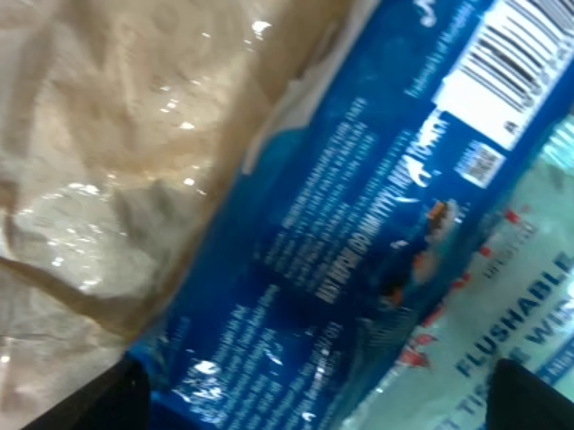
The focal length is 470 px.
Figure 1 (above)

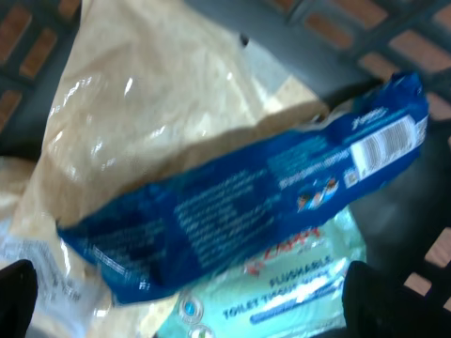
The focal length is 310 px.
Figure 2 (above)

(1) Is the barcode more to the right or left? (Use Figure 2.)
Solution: right
